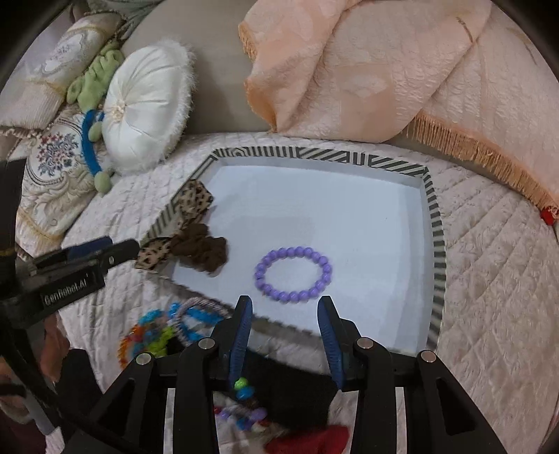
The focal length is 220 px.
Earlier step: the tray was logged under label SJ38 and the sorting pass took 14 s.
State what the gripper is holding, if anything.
The gripper does not appear to be holding anything.
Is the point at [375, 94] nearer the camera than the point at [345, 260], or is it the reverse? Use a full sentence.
Of the point at [375, 94] and the point at [345, 260], the lower depth value goes to the point at [345, 260].
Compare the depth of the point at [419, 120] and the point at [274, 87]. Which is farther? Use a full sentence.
Of the point at [419, 120] and the point at [274, 87], the one sitting further away is the point at [274, 87].
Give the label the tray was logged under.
SJ38
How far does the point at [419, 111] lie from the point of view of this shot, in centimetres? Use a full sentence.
The range from the camera to the point at [419, 111] is 22.7 cm.
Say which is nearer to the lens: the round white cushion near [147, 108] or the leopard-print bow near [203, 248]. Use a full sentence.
Checking the round white cushion near [147, 108] against the leopard-print bow near [203, 248], the one with less depth is the leopard-print bow.
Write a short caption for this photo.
A gripper reaches toward a shallow tray and a pile of colourful accessories on a patterned bed.
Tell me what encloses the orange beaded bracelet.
A white tray, but the bracelet is purple.
